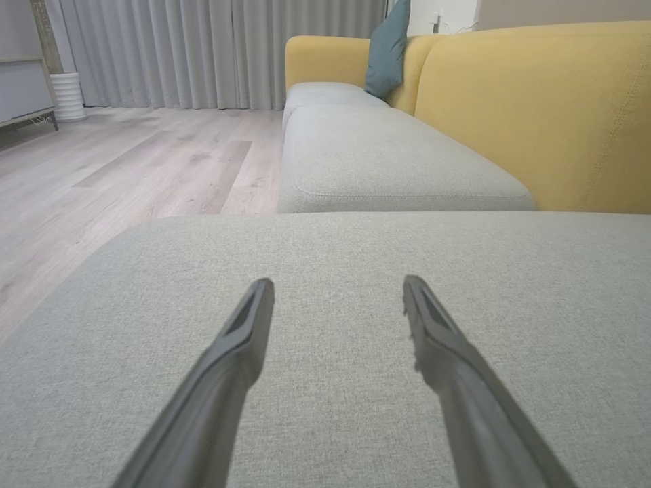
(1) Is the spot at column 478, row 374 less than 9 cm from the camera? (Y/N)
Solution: Y.
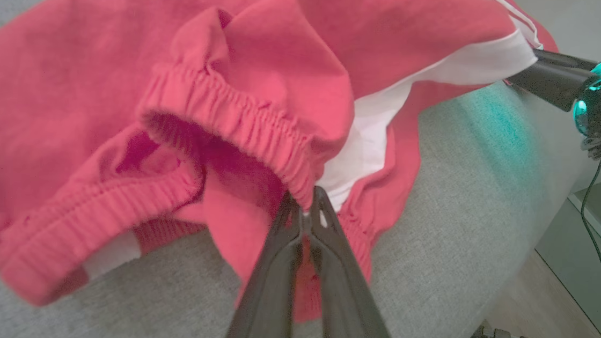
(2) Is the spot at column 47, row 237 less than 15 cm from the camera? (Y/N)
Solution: Y.
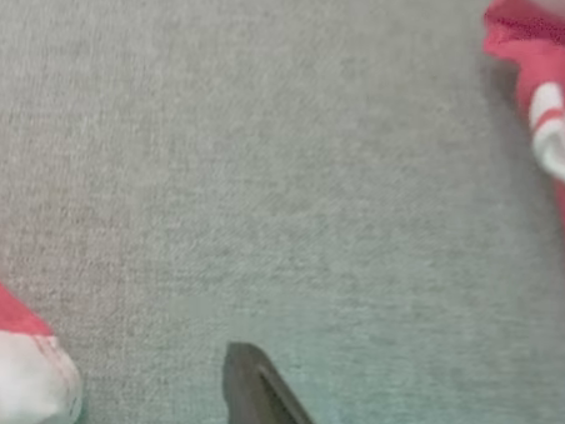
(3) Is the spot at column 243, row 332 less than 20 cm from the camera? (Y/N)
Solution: Y.
